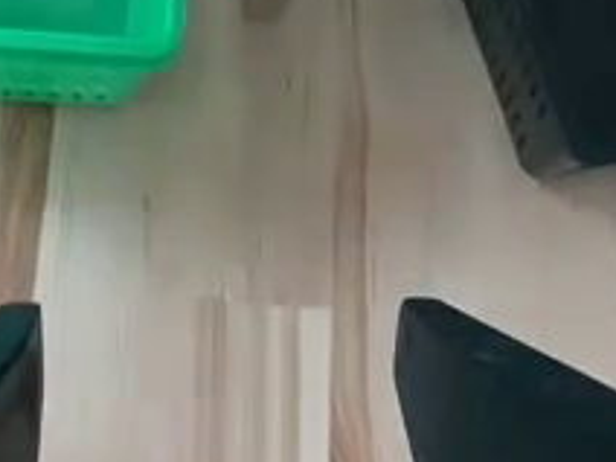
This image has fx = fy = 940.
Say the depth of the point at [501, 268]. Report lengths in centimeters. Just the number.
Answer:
30.0
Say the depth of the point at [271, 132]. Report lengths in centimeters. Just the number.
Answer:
29.9
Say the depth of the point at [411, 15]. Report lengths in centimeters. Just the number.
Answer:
32.1
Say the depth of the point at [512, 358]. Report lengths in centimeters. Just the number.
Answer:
9.4
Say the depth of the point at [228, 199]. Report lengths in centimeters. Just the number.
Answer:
29.0
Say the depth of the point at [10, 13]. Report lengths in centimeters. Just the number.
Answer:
29.3
